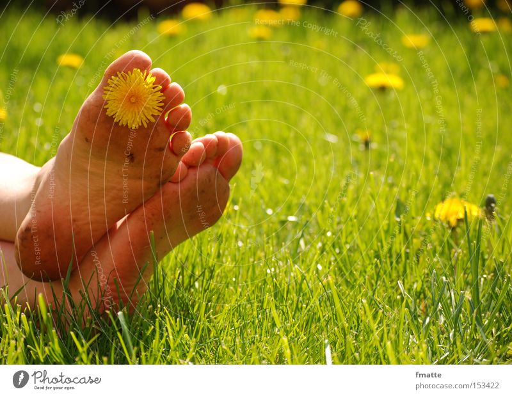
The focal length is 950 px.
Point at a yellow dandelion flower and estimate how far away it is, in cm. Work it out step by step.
Location: (133, 98)
Edge pixels: (105, 86), (161, 111)
Size in pixels = √((161 − 105)² + (111 − 86)²) = 61 px
Actual size ≈ 4.8 cm
Distance = focal length × actual size ÷ size in pixels = 950 × 4.8 ÷ 61 = 74.8 cm
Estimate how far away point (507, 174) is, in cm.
106.6
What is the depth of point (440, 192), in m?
0.99
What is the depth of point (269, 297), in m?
0.77
